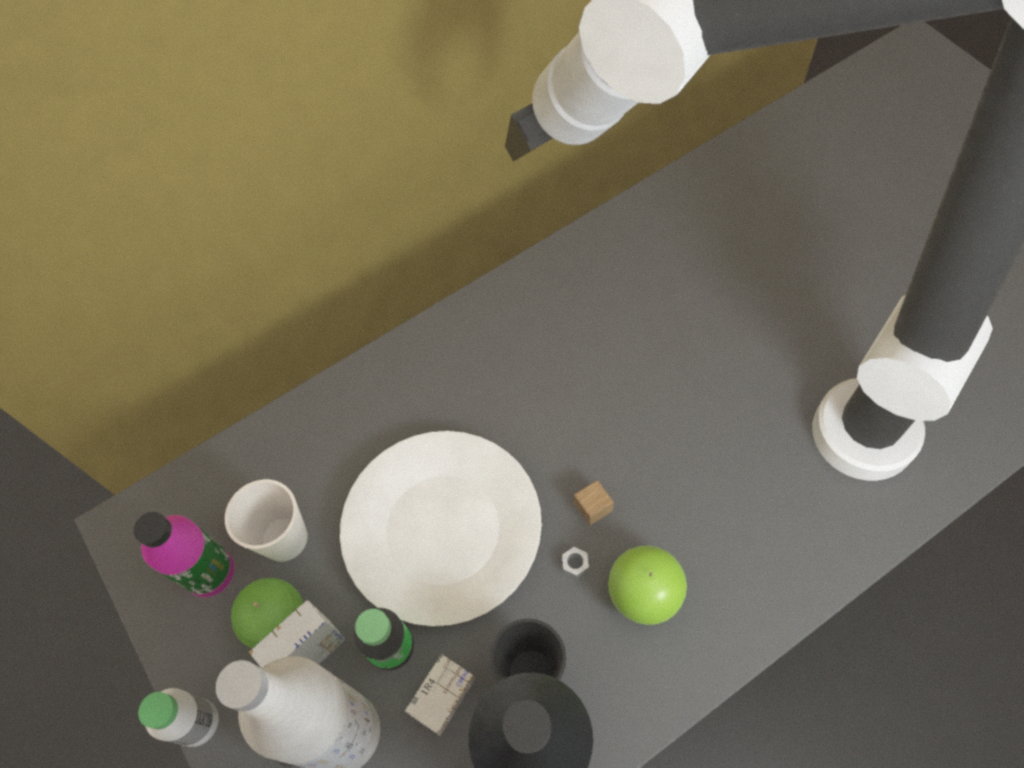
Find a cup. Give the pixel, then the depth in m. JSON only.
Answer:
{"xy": [266, 520], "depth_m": 0.929}

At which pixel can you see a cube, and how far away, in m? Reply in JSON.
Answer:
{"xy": [593, 502], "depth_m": 0.903}

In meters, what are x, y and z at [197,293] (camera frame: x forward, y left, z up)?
(1.035, 0.373, 0.107)

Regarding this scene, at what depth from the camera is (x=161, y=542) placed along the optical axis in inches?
31.11

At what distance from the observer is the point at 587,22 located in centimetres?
58.6

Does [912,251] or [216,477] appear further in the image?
[912,251]

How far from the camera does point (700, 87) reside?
4.411 feet

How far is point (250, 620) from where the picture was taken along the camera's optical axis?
0.832 meters

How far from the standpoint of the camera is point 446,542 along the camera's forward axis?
3.013 feet

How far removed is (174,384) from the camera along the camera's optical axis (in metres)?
1.134

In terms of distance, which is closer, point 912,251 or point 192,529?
point 192,529

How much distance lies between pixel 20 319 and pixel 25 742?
1.013 meters

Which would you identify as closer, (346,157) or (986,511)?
(346,157)

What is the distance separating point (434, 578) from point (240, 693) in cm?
34.4

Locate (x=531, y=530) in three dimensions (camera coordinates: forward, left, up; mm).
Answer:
(904, -20, -152)

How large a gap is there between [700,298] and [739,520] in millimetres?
277

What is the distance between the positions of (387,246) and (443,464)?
368 mm

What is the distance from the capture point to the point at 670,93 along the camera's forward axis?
0.589 meters

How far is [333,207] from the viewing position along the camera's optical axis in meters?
1.062
